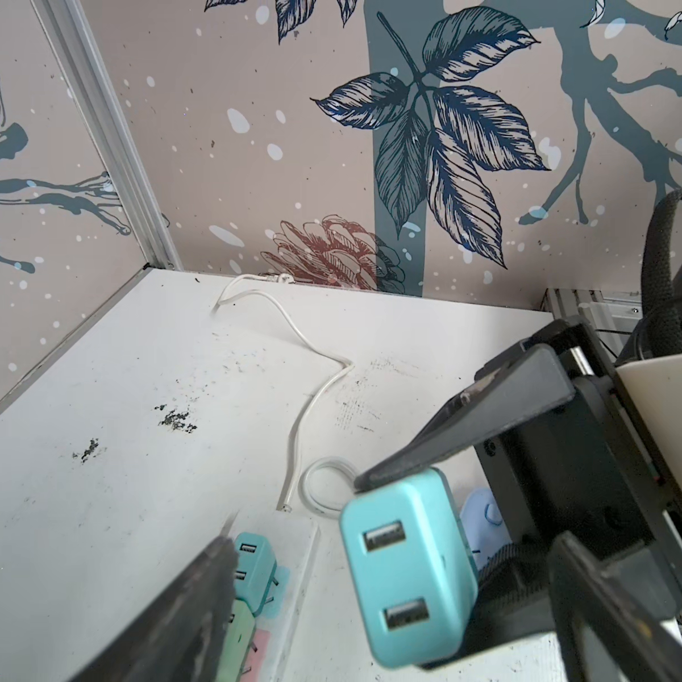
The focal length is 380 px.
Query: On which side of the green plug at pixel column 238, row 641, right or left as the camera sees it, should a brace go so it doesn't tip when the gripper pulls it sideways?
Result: right
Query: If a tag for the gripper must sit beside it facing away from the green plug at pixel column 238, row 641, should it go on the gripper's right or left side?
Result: right
